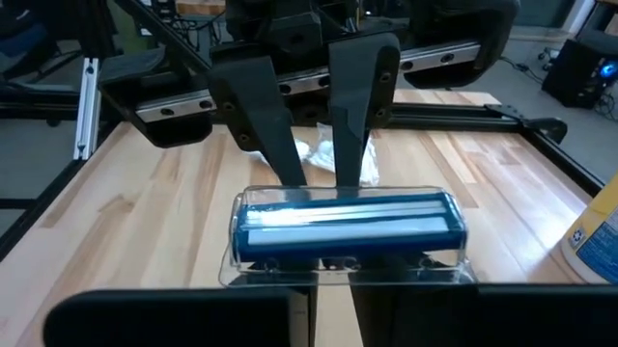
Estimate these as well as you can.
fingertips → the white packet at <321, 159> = 0.338 m
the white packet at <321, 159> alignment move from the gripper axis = 0.008 m to the right; 0.085 m down
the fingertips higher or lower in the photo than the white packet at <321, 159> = lower
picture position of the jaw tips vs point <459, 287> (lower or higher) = higher
